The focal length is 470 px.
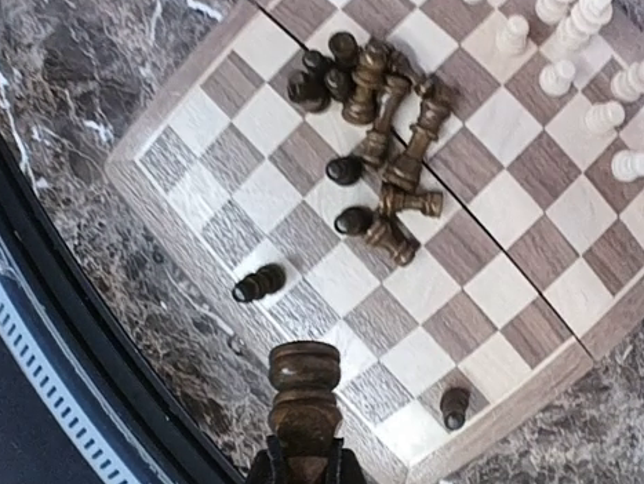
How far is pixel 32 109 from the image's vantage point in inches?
12.76

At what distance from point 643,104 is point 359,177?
162 mm

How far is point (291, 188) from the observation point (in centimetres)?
25.4

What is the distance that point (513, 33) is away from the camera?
0.196 metres

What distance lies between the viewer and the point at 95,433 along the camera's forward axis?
0.335 metres

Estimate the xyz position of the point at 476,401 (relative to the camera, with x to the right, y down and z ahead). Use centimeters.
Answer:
(8.5, 8.8, 24.2)

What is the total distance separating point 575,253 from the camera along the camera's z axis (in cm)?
22.2

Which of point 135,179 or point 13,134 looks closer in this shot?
point 135,179

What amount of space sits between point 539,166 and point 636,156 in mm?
51

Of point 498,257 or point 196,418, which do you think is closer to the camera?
point 498,257

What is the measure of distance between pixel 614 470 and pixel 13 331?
1.576 feet

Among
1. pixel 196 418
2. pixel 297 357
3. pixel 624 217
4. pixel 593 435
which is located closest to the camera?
pixel 297 357

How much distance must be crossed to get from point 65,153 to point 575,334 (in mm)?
363

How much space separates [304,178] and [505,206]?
0.351 feet

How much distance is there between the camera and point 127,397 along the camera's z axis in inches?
12.84

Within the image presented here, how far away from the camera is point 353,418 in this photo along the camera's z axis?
0.851 feet

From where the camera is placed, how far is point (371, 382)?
0.836 feet

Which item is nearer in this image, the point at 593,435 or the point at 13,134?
the point at 593,435

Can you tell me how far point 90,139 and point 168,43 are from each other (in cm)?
9.2

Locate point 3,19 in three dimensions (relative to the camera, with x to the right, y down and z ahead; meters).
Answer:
(-0.288, -0.200, 0.328)

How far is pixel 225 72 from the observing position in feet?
0.839

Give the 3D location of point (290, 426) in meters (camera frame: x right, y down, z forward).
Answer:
(-0.006, 0.037, 0.090)

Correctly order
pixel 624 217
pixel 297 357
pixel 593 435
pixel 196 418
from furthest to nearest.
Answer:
1. pixel 196 418
2. pixel 593 435
3. pixel 624 217
4. pixel 297 357
